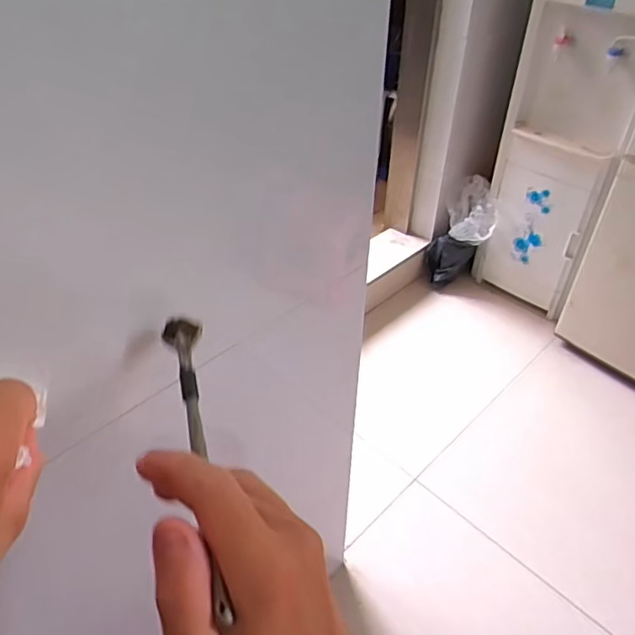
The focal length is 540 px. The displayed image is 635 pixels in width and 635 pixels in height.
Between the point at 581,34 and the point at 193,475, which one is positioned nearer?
the point at 193,475

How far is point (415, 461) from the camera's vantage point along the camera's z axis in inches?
39.51

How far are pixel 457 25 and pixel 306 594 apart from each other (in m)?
1.12

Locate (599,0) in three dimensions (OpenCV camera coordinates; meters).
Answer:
(0.476, -0.536, 0.916)

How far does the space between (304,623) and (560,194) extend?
1095mm

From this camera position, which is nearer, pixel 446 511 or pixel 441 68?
pixel 446 511

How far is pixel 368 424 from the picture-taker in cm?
111.2

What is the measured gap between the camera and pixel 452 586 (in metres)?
0.86

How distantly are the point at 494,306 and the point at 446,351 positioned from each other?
0.17 m

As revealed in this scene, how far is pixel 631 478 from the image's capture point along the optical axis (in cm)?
108.5

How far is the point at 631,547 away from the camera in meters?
1.05

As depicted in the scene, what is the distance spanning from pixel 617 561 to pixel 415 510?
18.81 inches

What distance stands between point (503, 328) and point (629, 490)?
0.42 meters

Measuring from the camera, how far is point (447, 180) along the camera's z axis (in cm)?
126.8

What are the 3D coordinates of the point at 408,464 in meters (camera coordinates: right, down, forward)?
(0.167, 0.270, 0.997)

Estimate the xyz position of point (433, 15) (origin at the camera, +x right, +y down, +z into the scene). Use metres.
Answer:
(0.231, -0.599, 1.079)

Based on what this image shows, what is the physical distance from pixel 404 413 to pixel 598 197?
568 millimetres

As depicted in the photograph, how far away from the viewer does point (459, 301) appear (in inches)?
53.51

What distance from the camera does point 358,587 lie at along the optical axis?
0.85 metres

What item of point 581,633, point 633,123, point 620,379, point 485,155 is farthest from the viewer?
point 485,155

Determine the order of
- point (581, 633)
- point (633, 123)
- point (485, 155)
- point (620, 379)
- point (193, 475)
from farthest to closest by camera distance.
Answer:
point (485, 155) → point (620, 379) → point (633, 123) → point (581, 633) → point (193, 475)

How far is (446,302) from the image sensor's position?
1366mm

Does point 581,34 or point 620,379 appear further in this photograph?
point 620,379
